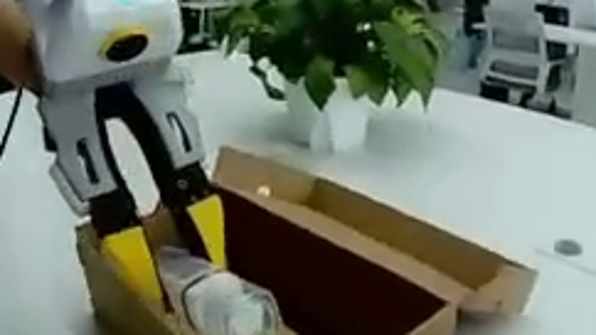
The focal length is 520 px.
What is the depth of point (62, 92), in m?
0.245
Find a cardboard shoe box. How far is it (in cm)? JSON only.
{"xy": [370, 282], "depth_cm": 38.3}
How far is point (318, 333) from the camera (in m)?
0.434
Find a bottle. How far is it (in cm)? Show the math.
Position in the image: (222, 306)
Opposite edges: (198, 331), (228, 271)
Size in pixels = √((228 - 198)² + (331 - 271)²) = 67 px
True size ≈ 3.0 cm
Depth = focal length × true size / size in pixels = 520 × 3.0 / 67 = 23.3 cm
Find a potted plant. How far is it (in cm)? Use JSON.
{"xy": [343, 45], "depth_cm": 75.8}
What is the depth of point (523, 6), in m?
5.078
